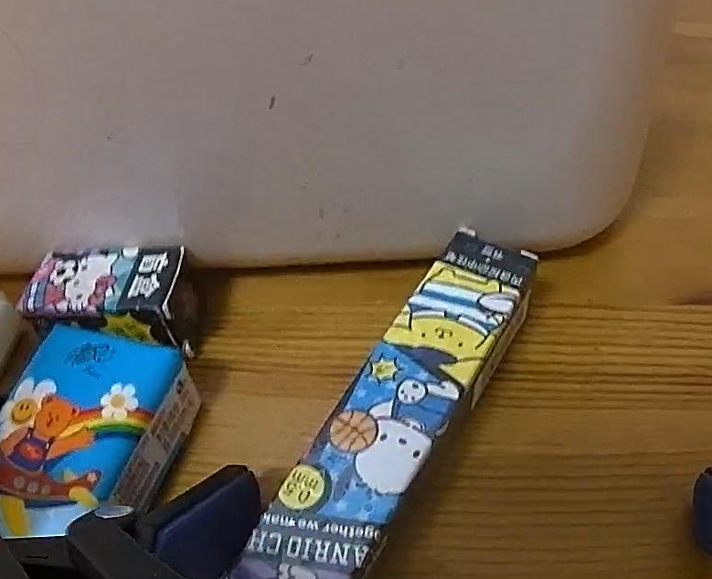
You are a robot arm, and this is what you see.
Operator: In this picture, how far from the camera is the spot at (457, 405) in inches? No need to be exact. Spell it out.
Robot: six inches
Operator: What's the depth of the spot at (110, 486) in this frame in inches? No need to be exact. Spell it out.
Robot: six inches
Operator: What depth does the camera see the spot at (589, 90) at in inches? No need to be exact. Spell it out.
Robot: six inches
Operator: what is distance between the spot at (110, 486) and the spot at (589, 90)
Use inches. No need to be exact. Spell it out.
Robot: six inches
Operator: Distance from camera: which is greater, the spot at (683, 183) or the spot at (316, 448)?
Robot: the spot at (683, 183)
